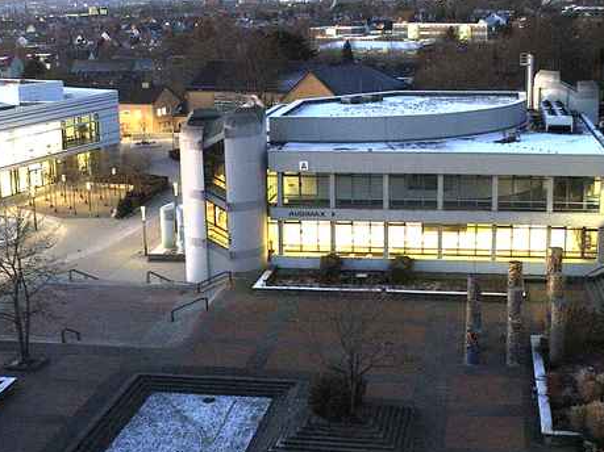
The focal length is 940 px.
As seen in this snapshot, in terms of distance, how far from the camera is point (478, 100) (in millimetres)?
51261

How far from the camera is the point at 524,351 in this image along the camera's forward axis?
31288mm

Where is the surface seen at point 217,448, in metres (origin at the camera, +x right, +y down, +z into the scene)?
(-2.31, 6.12, 25.47)

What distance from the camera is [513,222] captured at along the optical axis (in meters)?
39.7

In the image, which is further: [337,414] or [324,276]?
[324,276]

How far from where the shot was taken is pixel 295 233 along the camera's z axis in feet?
137

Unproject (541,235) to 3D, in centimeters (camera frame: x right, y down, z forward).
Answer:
(1006, 42, 3991)

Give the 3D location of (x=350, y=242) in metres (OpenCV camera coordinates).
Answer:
(2.13, 0.73, 41.27)

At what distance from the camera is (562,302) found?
29.6 m

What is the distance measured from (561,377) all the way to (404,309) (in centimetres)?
840

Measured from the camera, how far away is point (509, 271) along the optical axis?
30601 millimetres

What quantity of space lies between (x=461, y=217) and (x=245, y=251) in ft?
30.7

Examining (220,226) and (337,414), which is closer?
(337,414)

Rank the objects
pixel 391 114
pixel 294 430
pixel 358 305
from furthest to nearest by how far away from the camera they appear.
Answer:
1. pixel 391 114
2. pixel 358 305
3. pixel 294 430

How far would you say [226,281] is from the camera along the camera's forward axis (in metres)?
39.9

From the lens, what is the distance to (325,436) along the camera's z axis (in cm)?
2532

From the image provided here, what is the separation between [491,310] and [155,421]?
567 inches

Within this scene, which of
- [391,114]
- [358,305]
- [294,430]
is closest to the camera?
[294,430]

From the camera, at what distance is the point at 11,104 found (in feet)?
221

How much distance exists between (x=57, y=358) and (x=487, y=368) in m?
14.5

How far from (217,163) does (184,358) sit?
1189 centimetres

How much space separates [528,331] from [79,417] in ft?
51.8

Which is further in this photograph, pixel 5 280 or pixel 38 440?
pixel 5 280
